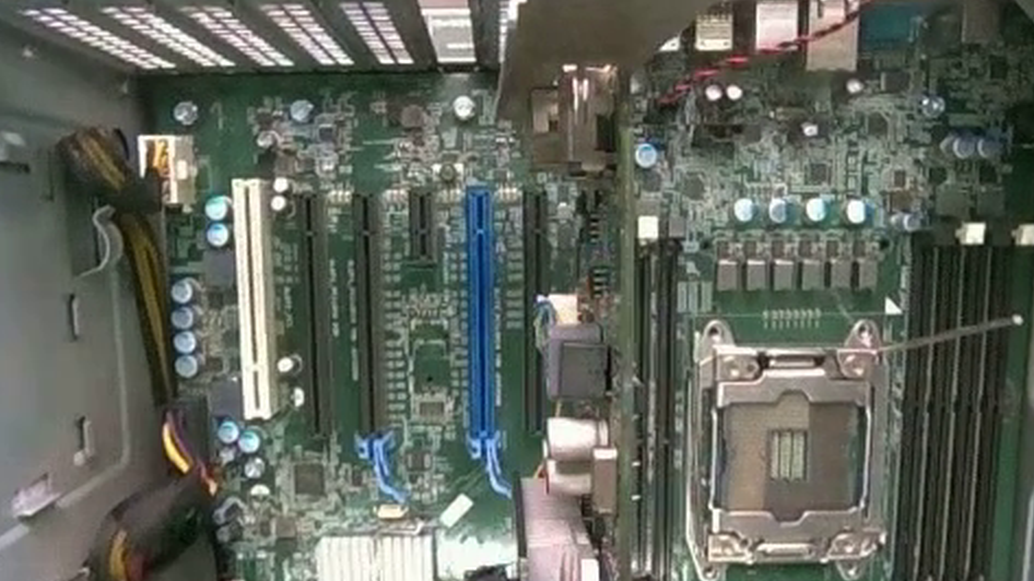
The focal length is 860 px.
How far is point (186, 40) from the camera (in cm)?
25.5
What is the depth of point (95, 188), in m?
0.248
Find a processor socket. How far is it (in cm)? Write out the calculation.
Pixel: (785, 435)
Edges: (784, 348), (784, 562)
Apparent size = 562 - 348 = 214 px
Real size ≈ 8.3 cm
Depth = focal length * real size / apparent size = 860 * 8.3 / 214 = 33.4 cm
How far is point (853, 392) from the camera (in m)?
0.321
